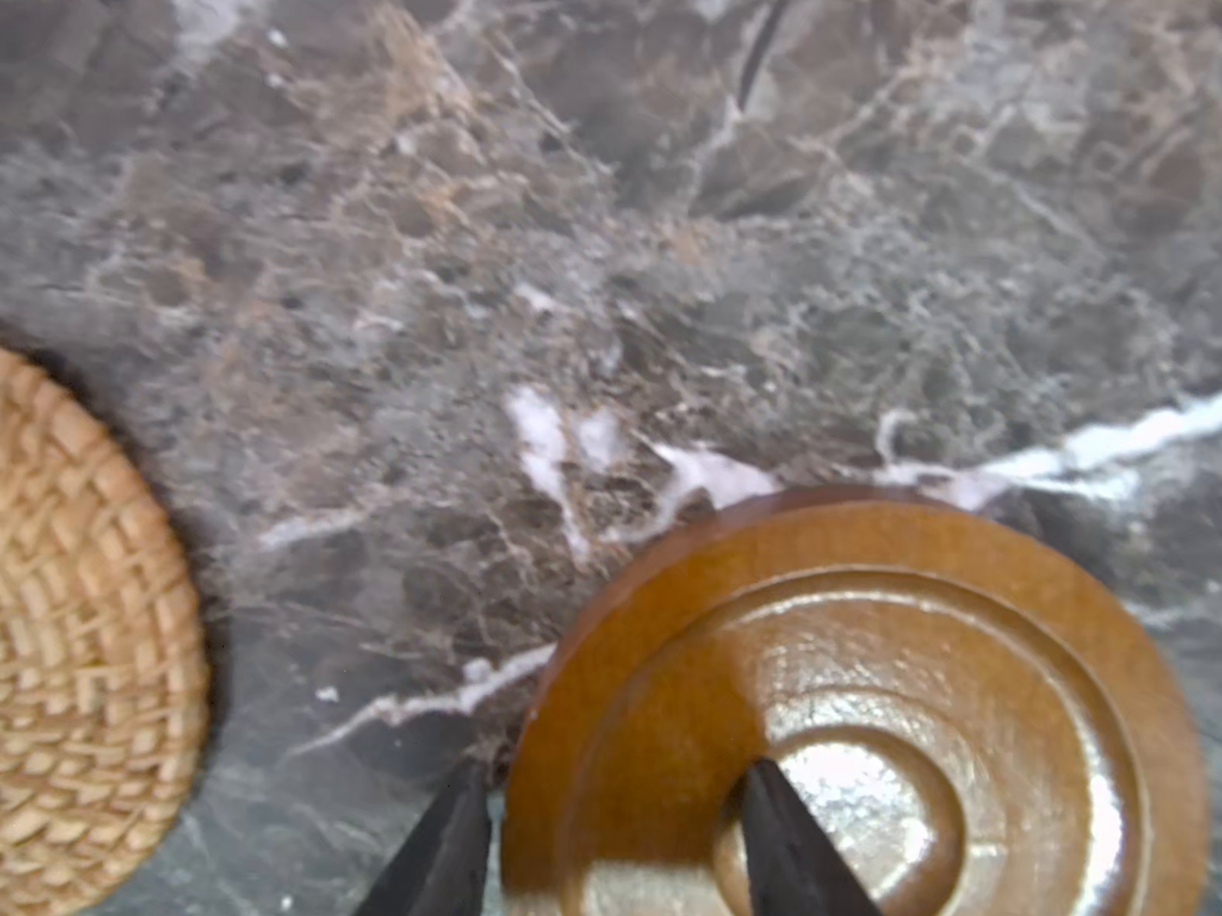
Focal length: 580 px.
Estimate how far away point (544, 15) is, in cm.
8.3
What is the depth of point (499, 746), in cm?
10.0
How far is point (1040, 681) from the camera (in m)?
0.086
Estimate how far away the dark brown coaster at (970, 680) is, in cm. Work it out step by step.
Real span: about 9.9 cm
Opposite edges: (524, 738), (1197, 738)
Apparent span = 1197 - 524 = 673 px
Distance from the camera = focal length * real span / apparent span = 580 * 9.9 / 673 = 8.5 cm
